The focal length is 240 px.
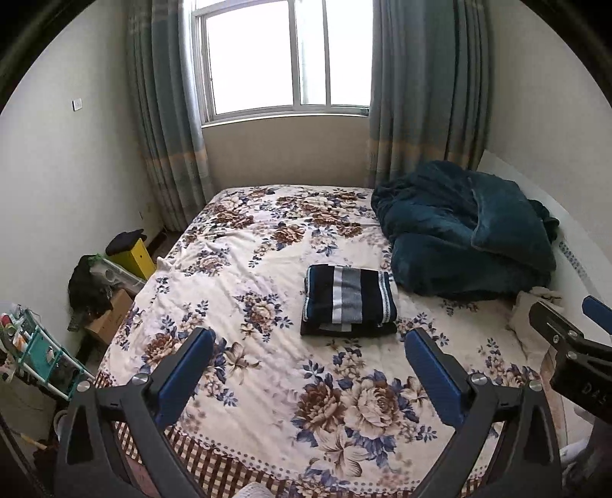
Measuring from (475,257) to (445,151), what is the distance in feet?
3.49

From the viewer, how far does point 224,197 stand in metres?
1.52

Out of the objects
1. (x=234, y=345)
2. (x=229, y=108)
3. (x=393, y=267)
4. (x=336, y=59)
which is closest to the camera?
(x=234, y=345)

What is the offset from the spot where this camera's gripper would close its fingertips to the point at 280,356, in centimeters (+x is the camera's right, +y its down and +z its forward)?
(-8.1, 26.0, 54.3)

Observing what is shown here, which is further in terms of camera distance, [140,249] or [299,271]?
[140,249]

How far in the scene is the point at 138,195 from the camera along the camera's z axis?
1617 millimetres

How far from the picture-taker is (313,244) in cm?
107.5

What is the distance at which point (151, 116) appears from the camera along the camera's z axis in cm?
127.8

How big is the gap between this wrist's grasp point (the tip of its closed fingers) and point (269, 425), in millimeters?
559

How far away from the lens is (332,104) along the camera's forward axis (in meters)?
1.44

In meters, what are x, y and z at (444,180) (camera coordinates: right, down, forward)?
(0.603, -0.352, 0.862)

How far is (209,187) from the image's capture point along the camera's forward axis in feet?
5.75

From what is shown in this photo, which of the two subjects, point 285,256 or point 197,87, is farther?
point 197,87

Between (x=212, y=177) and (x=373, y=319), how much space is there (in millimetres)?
1711

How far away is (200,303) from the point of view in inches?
32.58

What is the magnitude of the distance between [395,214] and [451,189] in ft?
0.94

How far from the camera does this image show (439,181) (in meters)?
0.87

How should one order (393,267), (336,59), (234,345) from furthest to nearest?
(336,59)
(393,267)
(234,345)

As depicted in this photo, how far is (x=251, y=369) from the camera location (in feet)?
2.10

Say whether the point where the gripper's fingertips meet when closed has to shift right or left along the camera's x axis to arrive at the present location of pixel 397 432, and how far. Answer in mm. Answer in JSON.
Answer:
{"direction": "right", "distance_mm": 244}

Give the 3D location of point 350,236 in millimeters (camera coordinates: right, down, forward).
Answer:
(206, -112, 1107)

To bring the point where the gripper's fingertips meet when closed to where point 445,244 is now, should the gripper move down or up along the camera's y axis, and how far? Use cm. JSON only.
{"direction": "up", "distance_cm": 9.3}

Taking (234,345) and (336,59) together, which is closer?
(234,345)

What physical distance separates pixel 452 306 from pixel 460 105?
1.32m

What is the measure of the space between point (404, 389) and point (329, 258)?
60.7cm

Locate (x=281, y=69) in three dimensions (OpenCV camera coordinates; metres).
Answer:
(-0.188, -1.414, 1.314)

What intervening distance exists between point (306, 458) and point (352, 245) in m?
0.87
